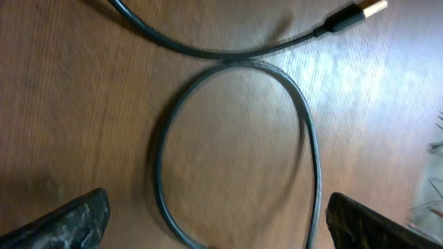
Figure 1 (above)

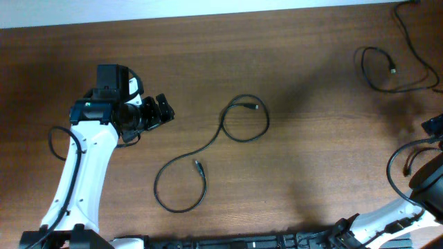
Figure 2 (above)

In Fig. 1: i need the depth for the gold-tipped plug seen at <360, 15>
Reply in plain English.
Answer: Around 14.1 centimetres.
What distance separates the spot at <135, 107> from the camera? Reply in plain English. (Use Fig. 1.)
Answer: Its depth is about 14.5 centimetres.
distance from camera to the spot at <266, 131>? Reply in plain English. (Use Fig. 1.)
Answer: That's 17.4 centimetres.
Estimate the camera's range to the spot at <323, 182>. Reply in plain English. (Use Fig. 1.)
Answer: I'd say 19.7 centimetres.
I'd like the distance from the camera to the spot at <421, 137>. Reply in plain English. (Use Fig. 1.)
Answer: I'd say 22.5 centimetres.
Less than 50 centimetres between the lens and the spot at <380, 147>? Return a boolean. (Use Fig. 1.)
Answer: True
